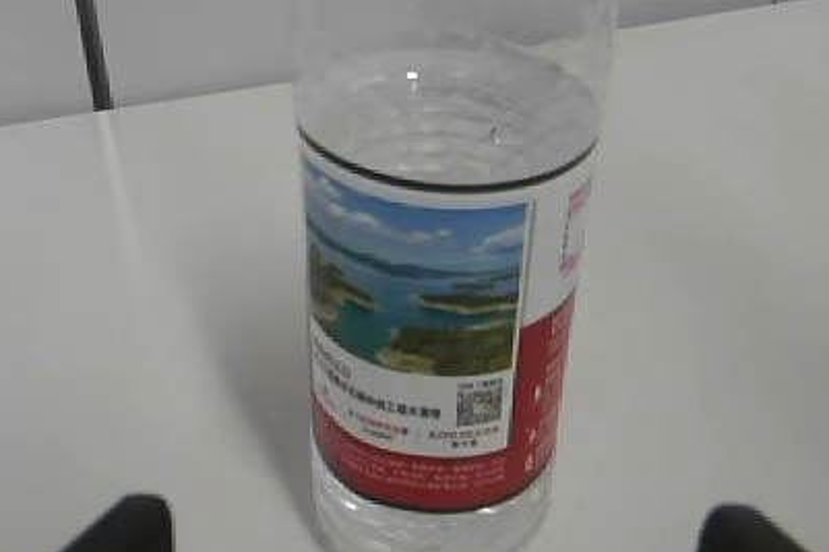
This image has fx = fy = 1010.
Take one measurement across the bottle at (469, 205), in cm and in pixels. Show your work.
True size: about 5.4 cm
Opposite edges: (306, 205), (586, 205)
Size in pixels = 586 - 306 = 280 px
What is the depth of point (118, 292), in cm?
34.8
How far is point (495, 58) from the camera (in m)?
0.177
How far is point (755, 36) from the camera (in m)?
0.548
